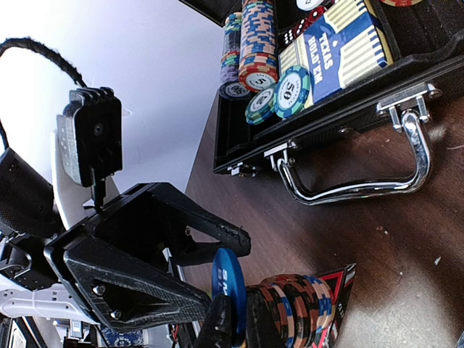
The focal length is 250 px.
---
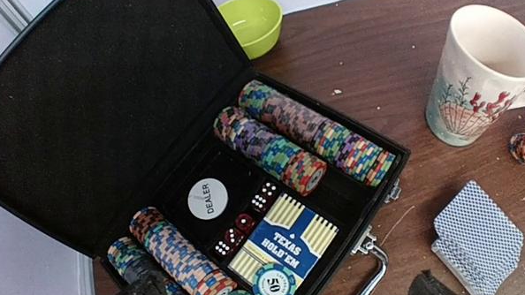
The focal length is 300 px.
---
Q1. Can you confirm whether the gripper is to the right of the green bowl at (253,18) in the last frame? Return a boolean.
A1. true

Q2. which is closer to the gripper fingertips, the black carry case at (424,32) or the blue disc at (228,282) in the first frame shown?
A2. the blue disc

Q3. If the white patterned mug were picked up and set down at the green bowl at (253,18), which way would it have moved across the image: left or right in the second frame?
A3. left

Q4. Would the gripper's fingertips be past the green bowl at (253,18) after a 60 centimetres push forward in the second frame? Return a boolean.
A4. true

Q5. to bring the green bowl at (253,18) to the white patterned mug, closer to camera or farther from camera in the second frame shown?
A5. closer

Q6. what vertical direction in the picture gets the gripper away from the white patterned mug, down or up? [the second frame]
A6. down

